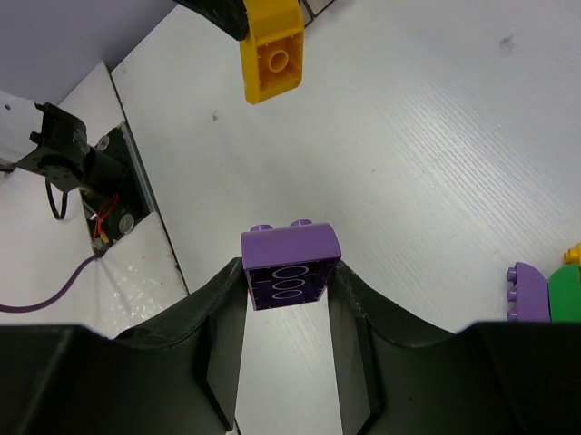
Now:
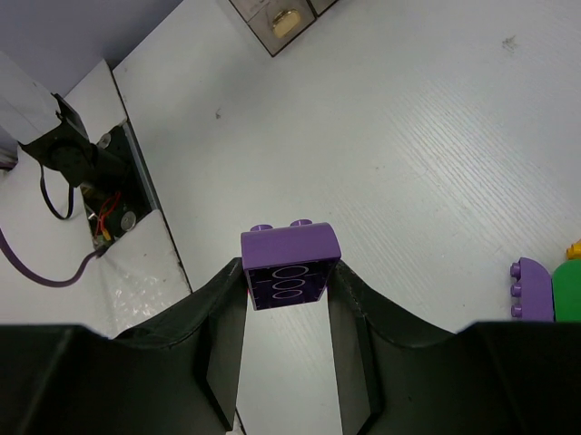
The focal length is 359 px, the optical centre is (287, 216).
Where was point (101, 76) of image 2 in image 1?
[99, 78]
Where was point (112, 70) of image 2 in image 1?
[110, 72]
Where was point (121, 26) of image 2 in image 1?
[119, 28]
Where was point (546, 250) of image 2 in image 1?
[543, 254]
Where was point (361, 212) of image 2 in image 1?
[357, 215]
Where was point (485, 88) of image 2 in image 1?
[482, 89]
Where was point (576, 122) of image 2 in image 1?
[574, 124]
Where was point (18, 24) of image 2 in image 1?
[16, 26]
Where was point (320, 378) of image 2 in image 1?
[316, 382]
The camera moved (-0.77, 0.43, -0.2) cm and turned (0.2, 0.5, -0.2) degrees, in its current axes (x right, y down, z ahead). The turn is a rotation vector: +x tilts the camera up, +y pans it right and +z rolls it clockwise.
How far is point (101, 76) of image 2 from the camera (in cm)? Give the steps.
Same point in image 1: (99, 78)
Lens distortion: small
Without the rotation = (99, 78) rotated by (-0.2, -0.5, 0.2) degrees = (96, 78)
Disparity in x = 96 − 101 = -5 px, too small to triangulate
Depth by eye ≈ 67.0 cm
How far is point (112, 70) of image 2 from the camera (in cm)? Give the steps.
Same point in image 1: (110, 72)
Lens distortion: small
Without the rotation = (110, 72) rotated by (-0.2, -0.5, 0.2) degrees = (107, 72)
Disparity in x = 107 − 112 = -5 px, too small to triangulate
Depth by eye ≈ 68.3 cm
